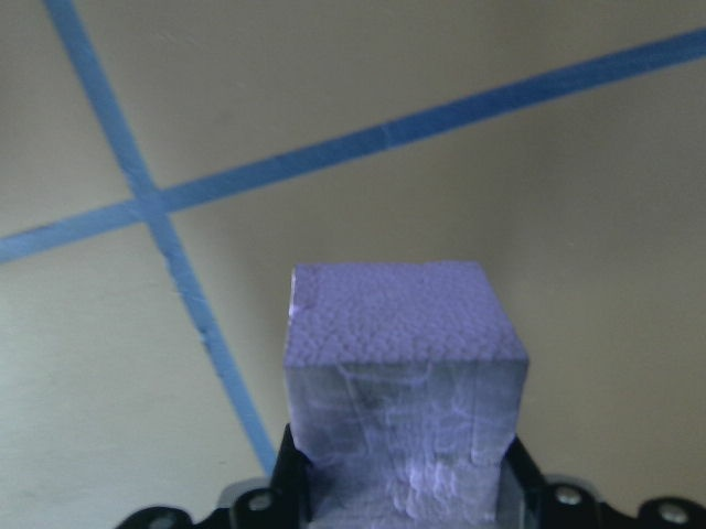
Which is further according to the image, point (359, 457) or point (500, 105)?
point (500, 105)

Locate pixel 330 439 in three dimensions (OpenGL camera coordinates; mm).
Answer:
(-7, -44, -127)

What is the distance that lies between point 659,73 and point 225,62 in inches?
6.34

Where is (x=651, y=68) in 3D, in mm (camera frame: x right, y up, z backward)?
(109, 72, -189)

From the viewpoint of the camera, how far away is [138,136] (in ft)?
0.643

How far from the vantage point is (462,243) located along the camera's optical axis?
21.4cm

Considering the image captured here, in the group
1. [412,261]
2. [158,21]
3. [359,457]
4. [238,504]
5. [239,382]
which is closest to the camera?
[238,504]

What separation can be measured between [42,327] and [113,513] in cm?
11.2

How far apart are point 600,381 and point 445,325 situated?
0.488 ft

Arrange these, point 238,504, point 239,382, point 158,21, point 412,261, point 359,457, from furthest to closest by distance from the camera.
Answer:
1. point 239,382
2. point 412,261
3. point 158,21
4. point 359,457
5. point 238,504

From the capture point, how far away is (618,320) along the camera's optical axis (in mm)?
228

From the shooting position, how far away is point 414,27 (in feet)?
0.600

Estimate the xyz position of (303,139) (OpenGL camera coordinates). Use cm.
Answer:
(-2.1, 4.7, -19.7)

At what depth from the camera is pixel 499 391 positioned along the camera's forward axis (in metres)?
0.123

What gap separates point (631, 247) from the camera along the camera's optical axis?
216mm

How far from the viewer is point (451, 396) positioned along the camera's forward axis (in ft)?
0.404

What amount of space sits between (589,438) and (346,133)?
190 millimetres

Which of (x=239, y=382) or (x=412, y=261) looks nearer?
(x=412, y=261)

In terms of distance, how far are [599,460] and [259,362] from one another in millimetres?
178

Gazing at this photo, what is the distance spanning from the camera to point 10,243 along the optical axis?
0.694 feet

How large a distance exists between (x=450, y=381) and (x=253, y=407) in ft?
0.484

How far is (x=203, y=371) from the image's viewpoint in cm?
23.6

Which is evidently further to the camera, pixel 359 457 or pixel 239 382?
pixel 239 382
